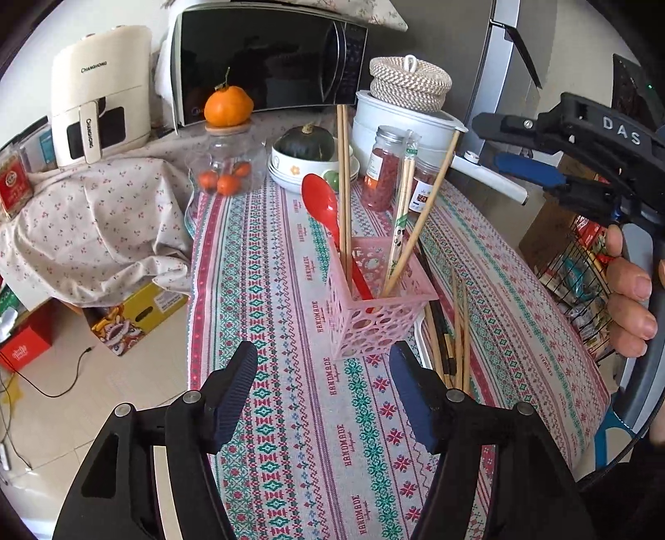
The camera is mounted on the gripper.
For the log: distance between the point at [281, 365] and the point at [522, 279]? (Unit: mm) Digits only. 442
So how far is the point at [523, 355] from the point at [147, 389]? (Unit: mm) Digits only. 732
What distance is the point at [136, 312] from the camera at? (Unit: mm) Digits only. 477
